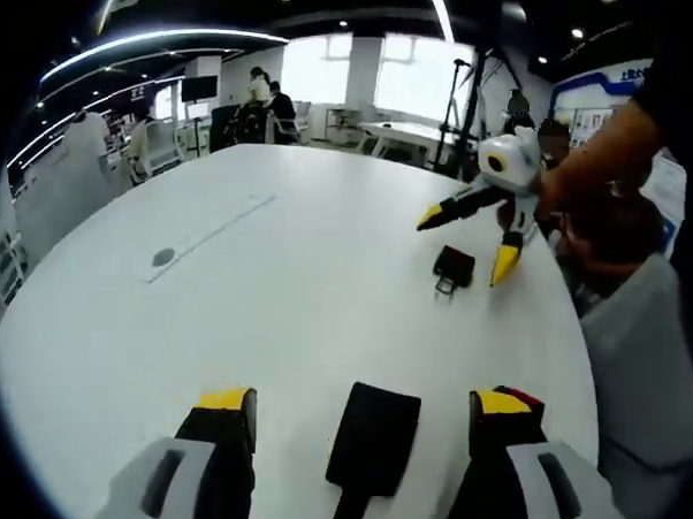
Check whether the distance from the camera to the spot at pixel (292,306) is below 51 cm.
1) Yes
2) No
1
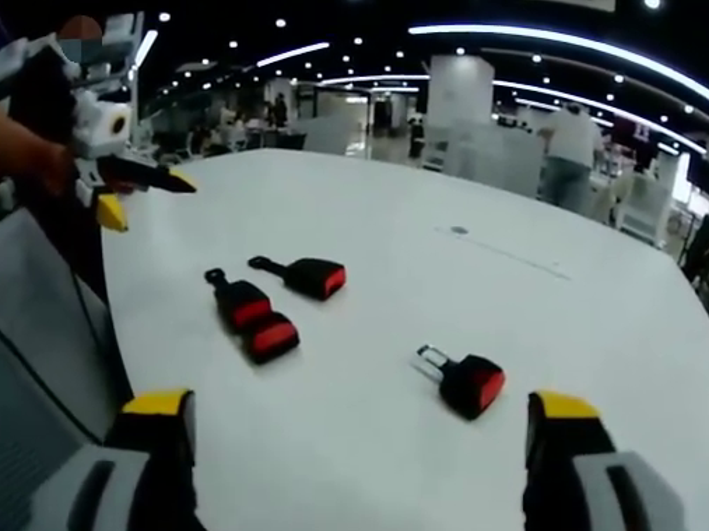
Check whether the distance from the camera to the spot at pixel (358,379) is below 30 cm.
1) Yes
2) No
1
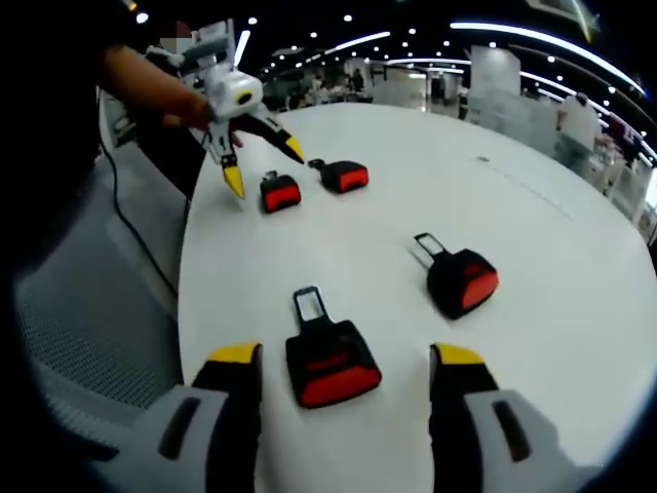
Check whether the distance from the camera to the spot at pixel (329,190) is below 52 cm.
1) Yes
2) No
1
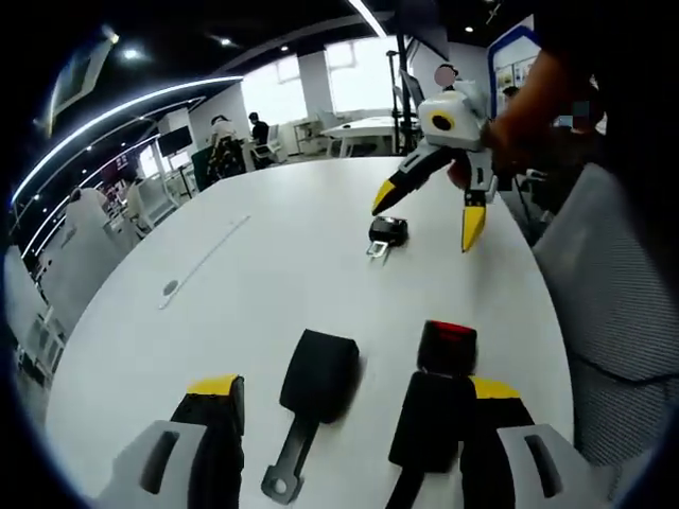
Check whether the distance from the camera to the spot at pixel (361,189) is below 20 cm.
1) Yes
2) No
2
